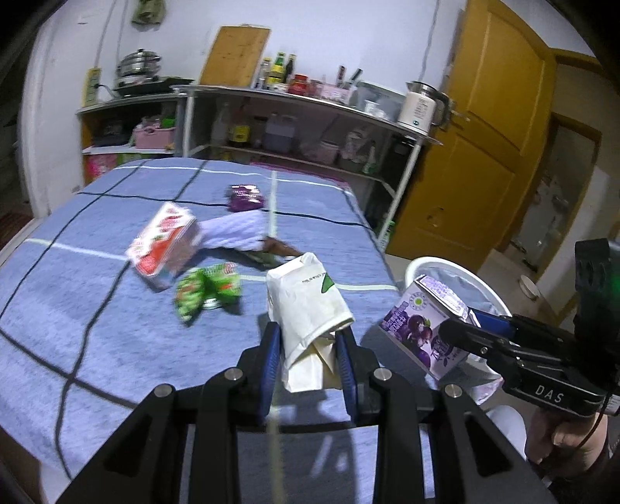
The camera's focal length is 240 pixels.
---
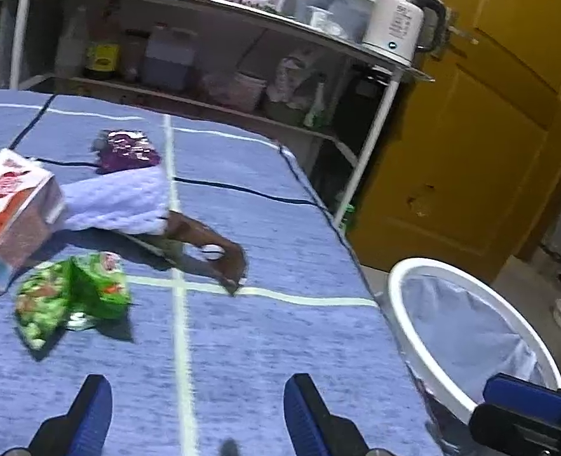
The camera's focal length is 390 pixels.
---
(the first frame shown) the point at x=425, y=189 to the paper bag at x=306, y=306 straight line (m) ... 1.25
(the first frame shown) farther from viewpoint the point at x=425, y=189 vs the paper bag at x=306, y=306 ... point at x=425, y=189
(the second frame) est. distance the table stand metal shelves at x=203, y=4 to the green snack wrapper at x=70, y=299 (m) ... 0.92
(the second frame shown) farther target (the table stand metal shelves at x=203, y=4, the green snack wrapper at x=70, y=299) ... table stand metal shelves
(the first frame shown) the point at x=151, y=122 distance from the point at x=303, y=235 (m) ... 1.04
